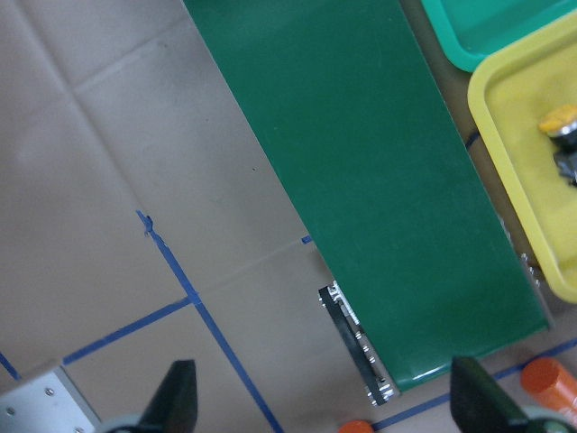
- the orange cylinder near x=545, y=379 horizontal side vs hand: right
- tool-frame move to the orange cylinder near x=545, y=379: right 27.3 cm, down 15.2 cm, forward 29.1 cm
